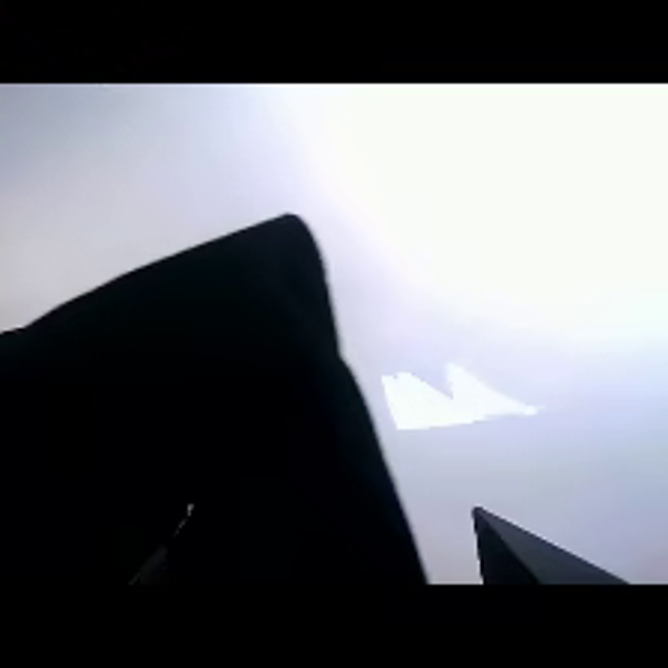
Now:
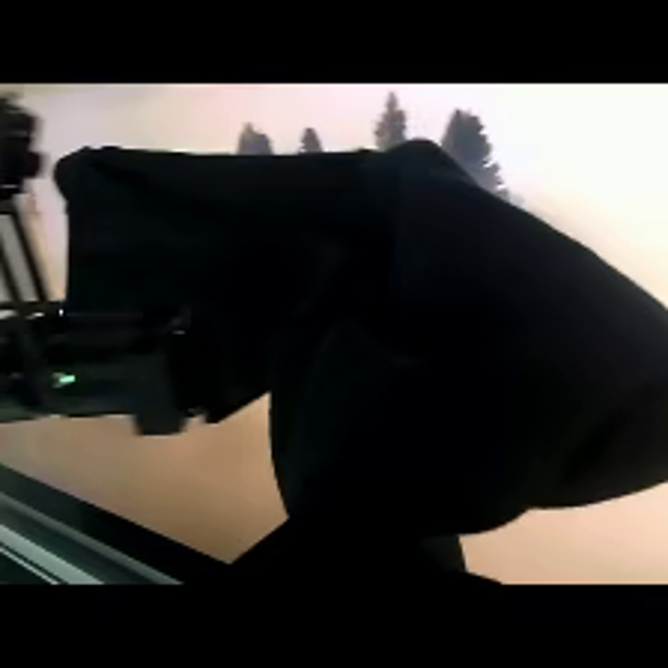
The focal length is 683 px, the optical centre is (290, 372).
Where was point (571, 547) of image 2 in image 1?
out of view
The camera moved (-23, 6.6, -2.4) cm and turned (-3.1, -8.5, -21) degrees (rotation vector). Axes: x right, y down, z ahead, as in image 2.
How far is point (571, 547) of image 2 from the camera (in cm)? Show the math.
Same point in image 1: out of view, so can't triangulate
Estimated depth ≈ 48.5 cm
